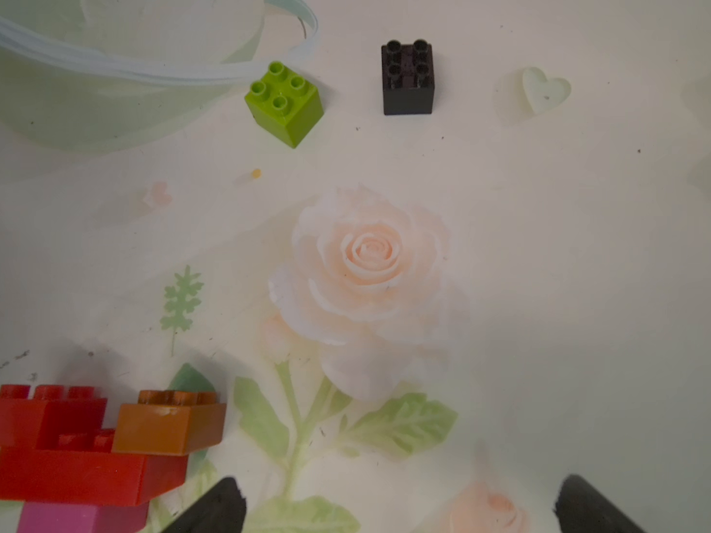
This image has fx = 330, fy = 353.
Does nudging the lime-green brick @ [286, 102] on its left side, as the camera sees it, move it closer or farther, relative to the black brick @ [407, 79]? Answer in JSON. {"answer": "closer"}
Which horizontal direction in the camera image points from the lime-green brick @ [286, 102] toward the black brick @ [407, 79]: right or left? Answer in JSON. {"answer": "right"}
